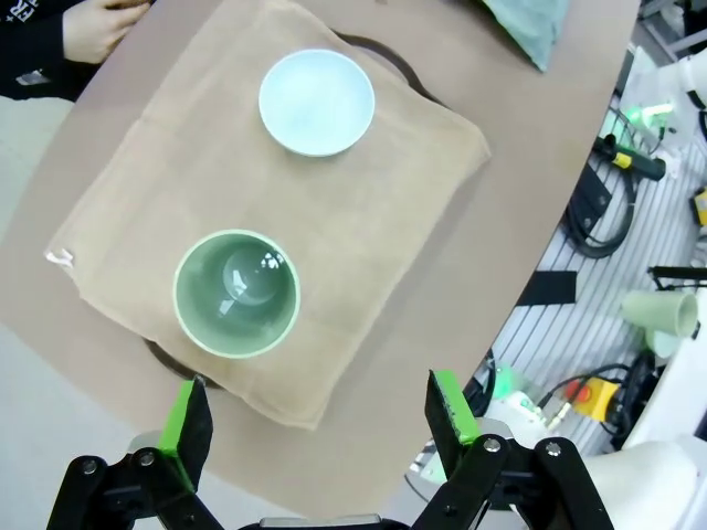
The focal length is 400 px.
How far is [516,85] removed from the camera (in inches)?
18.26

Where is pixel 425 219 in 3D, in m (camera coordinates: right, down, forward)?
(0.089, -0.060, 0.436)

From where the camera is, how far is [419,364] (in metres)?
0.46

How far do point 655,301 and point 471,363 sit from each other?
44.0 centimetres

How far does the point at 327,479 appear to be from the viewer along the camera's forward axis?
45.3cm

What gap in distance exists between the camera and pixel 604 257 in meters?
0.67

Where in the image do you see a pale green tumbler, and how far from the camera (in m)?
[234, 292], 0.411 m

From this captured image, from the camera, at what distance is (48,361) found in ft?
1.27

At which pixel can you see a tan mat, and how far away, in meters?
[365, 199], 0.432 meters

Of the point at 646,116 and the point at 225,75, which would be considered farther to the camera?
the point at 646,116

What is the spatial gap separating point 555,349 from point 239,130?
63.2 centimetres

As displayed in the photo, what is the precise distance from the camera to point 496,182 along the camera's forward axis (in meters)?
0.47

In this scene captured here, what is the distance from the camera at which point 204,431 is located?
12.7 centimetres

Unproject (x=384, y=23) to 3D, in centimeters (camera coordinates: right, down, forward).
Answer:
(4.9, -31.0, 43.1)

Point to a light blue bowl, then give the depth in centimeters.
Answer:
[317, 102], 37.1 centimeters

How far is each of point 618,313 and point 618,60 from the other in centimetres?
48.9

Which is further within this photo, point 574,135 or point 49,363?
point 574,135

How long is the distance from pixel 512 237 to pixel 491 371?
24.5cm

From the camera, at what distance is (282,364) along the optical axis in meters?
0.43
